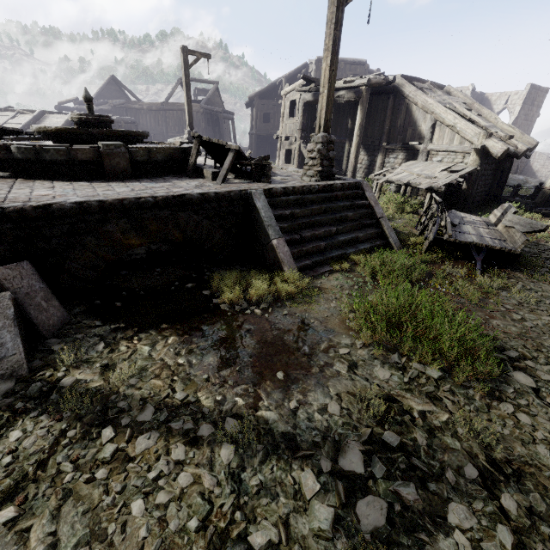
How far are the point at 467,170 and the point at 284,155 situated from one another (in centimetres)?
1127

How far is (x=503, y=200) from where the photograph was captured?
14.1 meters

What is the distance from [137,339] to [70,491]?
1.87m

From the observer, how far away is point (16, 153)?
6.09 m

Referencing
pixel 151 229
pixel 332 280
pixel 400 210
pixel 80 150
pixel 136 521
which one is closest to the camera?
pixel 136 521

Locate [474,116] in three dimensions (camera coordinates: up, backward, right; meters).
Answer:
(8.00, -13.88, 10.09)

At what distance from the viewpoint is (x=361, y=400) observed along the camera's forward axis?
3.15 metres

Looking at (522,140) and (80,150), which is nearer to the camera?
(80,150)

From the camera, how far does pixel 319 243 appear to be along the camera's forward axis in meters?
6.36

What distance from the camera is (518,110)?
2562 centimetres

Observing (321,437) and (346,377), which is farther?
(346,377)

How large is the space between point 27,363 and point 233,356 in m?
2.45

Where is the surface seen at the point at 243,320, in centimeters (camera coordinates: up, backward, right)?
(-73, -439, -50)

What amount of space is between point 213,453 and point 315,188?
6.09 metres

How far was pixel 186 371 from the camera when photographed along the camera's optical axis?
341 centimetres

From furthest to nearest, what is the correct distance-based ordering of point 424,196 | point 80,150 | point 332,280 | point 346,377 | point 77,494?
point 424,196, point 80,150, point 332,280, point 346,377, point 77,494

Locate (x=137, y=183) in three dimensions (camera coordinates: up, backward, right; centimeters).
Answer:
(215, -646, -322)

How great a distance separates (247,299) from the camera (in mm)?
4809

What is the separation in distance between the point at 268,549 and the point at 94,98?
145 ft

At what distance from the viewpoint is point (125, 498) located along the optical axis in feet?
7.23

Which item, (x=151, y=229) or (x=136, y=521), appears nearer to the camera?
(x=136, y=521)

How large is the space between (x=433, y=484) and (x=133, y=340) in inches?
149

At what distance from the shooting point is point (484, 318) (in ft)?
15.7
